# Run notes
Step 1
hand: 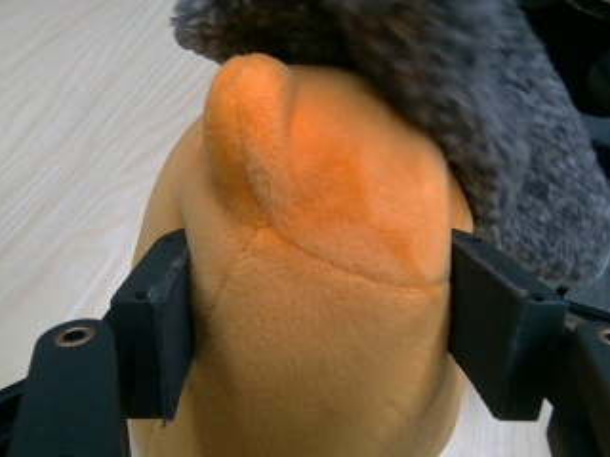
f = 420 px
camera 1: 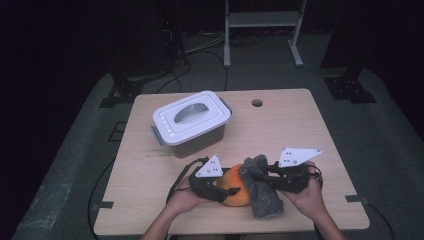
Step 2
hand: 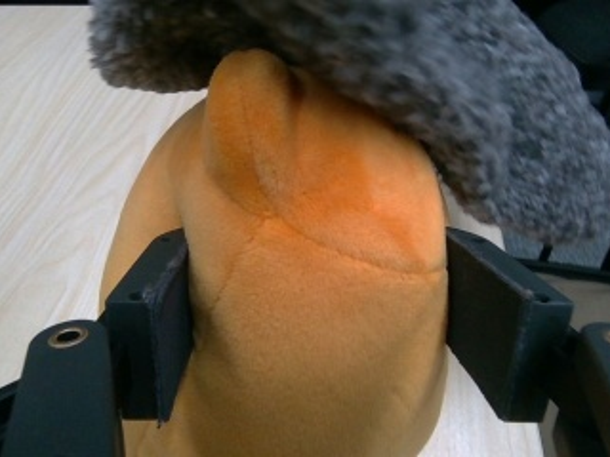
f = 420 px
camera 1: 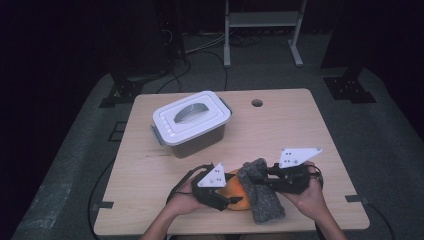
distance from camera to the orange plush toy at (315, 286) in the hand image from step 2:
7.6 centimetres
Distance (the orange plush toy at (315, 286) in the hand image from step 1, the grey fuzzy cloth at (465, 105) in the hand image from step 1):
4.5 centimetres
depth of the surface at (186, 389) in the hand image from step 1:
8.7 centimetres
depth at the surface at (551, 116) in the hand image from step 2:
10.6 centimetres
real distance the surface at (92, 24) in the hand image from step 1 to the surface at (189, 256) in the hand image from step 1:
41.2 centimetres
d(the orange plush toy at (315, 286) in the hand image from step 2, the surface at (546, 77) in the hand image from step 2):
8.0 centimetres
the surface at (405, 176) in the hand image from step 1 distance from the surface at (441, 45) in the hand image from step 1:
2.5 centimetres
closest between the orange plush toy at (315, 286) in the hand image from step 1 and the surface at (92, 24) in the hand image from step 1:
The orange plush toy at (315, 286) in the hand image from step 1
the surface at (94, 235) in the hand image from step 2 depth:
23.8 centimetres
